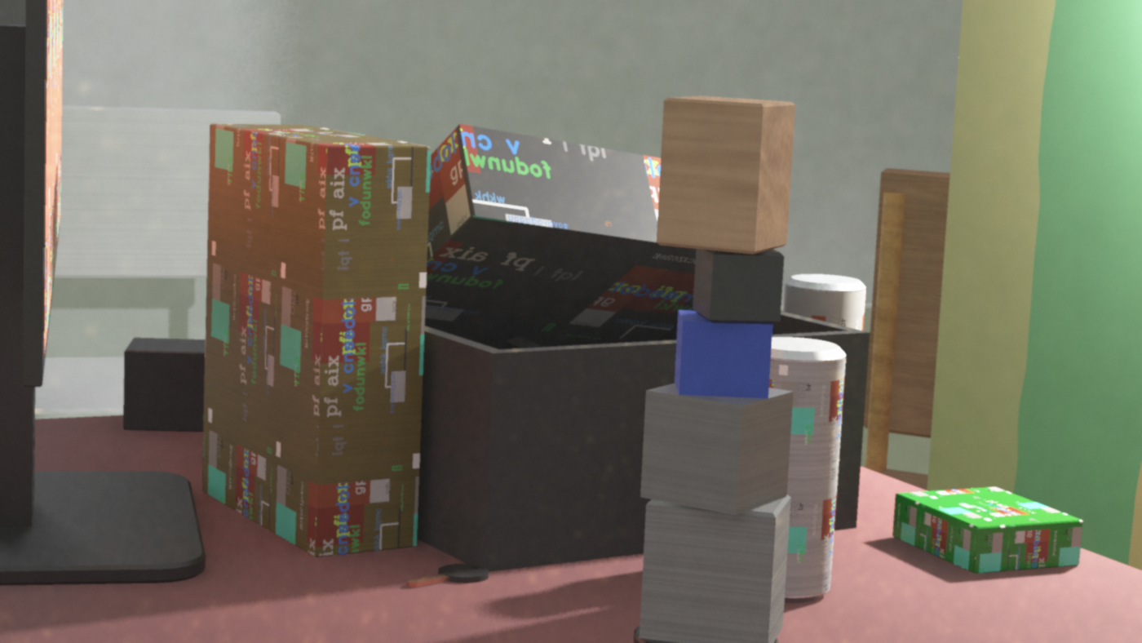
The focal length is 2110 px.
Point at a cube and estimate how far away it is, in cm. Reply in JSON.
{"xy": [738, 286], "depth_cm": 77.8}
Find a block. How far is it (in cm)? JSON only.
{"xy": [722, 357], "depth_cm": 78.5}
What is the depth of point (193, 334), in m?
3.769
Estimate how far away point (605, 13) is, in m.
3.922
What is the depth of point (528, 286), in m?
1.296
